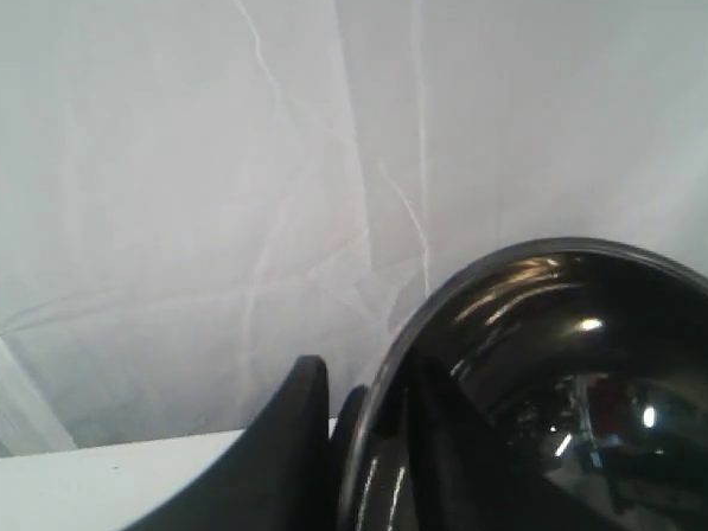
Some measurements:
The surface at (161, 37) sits 12.4 in from the camera.
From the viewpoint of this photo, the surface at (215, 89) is 13.1 in away.
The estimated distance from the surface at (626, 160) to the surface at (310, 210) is 8.3 in.
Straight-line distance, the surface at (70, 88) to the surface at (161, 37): 2.5 in.
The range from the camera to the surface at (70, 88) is 13.0 in.
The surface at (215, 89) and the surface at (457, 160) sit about 6.1 in from each other.
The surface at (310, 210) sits 15.2 in from the camera.
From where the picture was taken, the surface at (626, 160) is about 15.1 in away.
